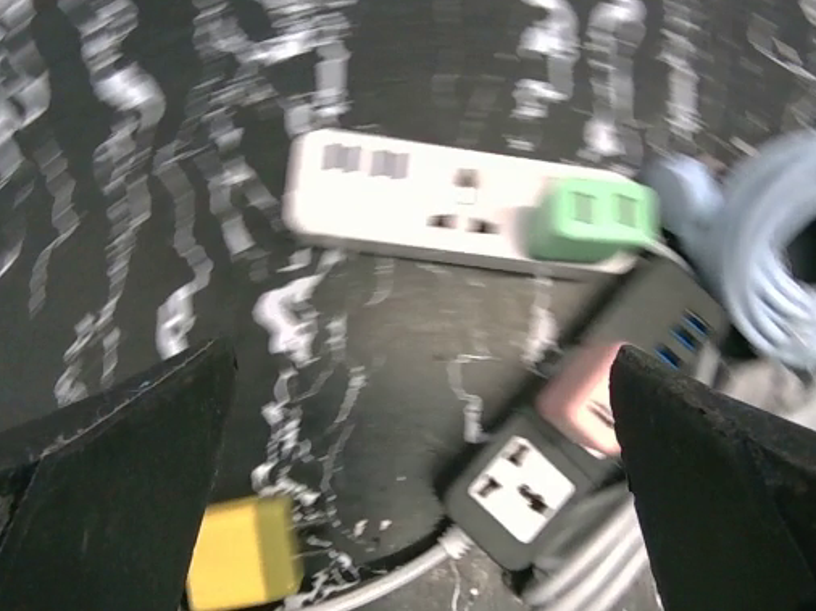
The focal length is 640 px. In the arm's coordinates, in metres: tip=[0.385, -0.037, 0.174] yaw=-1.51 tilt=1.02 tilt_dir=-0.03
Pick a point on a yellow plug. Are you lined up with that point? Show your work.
Yellow plug: pixel (247, 563)
Where the gripper would land if lowered vertically: (379, 363)
Gap right in the picture ~ -0.056 m
Gap up in the picture ~ -0.084 m
Picture right, in the arm's axes = (cos(yaw), sin(yaw)) = (cos(-1.51), sin(-1.51)) = (0.061, -0.998)
Picture up, in the arm's axes = (-sin(yaw), cos(yaw)) = (0.998, 0.061)
Move = gap right * picture right + gap up * picture up = -0.056 * (0.061, -0.998) + (-0.084) * (0.998, 0.061) = (-0.087, 0.051) m
New position = tip + move = (0.385, -0.037) + (-0.087, 0.051) = (0.298, 0.014) m
Length of the move = sqrt((-0.087)**2 + 0.051**2) = 0.101 m
Lined up (within 0.02 m)? 0.101 >= 0.02, so no
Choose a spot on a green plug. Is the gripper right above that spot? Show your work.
Green plug: pixel (587, 220)
Where the gripper would land if lowered vertically: (379, 363)
Gap right in the picture ~ 0.076 m
Gap up in the picture ~ 0.056 m
Picture right, in the arm's axes = (cos(yaw), sin(yaw)) = (cos(-1.51), sin(-1.51)) = (0.061, -0.998)
Picture up, in the arm's axes = (-sin(yaw), cos(yaw)) = (0.998, 0.061)
Move = gap right * picture right + gap up * picture up = 0.076 * (0.061, -0.998) + 0.056 * (0.998, 0.061) = (0.061, -0.072) m
New position = tip + move = (0.385, -0.037) + (0.061, -0.072) = (0.446, -0.109) m
Length of the move = sqrt(0.061**2 + (-0.072)**2) = 0.094 m
Lined up (within 0.02 m)? 0.094 >= 0.02, so no
